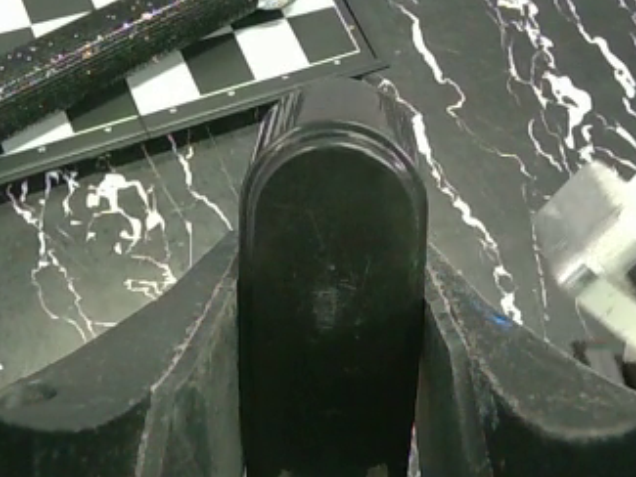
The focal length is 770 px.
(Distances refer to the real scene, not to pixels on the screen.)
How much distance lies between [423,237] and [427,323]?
0.01 meters

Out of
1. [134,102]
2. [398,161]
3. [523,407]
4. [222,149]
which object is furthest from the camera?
[222,149]

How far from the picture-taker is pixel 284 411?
0.12m

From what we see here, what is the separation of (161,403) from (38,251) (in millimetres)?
352

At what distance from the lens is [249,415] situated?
0.13 meters

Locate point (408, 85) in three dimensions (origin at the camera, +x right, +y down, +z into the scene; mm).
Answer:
(59, -101, 497)

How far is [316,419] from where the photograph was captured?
126 millimetres

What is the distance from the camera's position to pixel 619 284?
167mm

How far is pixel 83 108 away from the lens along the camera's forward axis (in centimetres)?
41.4

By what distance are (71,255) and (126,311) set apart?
0.04 meters

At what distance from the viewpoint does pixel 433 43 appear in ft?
1.68

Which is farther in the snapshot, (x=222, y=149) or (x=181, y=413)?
(x=222, y=149)

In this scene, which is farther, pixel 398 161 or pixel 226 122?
pixel 226 122

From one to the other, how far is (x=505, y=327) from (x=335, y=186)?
0.03 m

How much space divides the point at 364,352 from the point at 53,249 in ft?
1.06

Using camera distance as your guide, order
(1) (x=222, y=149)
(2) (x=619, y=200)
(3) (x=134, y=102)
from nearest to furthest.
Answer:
(2) (x=619, y=200), (3) (x=134, y=102), (1) (x=222, y=149)

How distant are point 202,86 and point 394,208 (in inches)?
13.56

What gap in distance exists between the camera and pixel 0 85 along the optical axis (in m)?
0.37

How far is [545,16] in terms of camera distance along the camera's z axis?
54.7 cm

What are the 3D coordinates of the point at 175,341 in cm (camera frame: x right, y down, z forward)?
(-1.7, 1.2, 9.5)

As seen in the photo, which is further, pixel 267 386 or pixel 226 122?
pixel 226 122

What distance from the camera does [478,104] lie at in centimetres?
50.6

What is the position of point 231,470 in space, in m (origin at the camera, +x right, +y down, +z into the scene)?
(-0.013, 0.036, 0.125)
